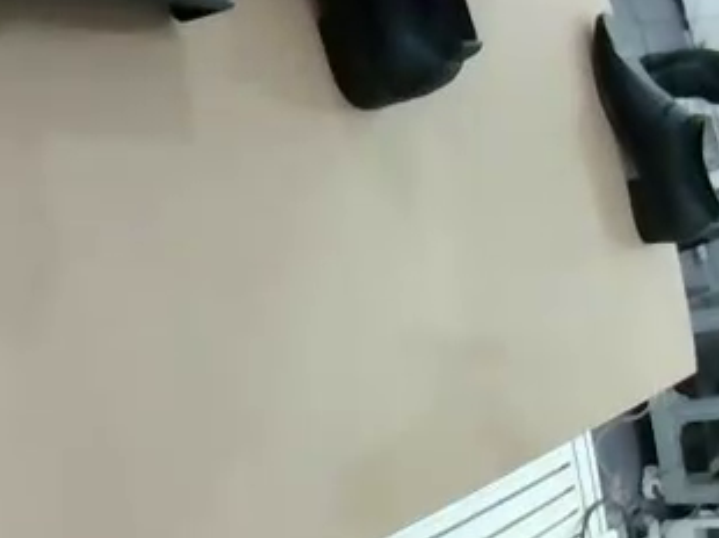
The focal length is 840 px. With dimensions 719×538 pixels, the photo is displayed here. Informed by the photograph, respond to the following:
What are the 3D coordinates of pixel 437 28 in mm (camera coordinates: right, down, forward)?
(57, -170, 580)

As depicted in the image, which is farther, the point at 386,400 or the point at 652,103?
the point at 652,103

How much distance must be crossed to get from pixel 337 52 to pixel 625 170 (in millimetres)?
463

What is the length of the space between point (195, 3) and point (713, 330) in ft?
8.819

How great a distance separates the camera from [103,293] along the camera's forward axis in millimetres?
447

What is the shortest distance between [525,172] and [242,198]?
0.343 m

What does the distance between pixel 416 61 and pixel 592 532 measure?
2.262 ft

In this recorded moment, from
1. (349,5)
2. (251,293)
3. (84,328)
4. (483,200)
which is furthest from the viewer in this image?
(483,200)

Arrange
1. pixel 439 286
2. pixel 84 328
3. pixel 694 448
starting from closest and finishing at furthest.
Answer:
pixel 84 328
pixel 439 286
pixel 694 448

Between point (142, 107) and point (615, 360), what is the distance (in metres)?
0.561

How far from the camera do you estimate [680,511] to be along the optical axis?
9.187 feet

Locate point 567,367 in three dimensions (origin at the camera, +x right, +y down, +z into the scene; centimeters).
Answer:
(19.6, 8.8, 77.1)

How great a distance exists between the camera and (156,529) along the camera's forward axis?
0.440 m

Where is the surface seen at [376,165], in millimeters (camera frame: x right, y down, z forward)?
(14, -78, 631)

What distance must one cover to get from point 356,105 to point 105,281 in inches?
10.19

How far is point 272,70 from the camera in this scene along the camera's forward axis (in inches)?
22.60

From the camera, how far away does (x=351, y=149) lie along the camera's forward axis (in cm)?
61.6

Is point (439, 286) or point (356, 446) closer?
point (356, 446)

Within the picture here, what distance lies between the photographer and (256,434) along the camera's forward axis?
50.2 cm

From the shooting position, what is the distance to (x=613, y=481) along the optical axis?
264.8cm

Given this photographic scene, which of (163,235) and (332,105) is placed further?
(332,105)

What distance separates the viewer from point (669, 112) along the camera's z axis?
890 millimetres

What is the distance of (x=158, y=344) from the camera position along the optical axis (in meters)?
0.466
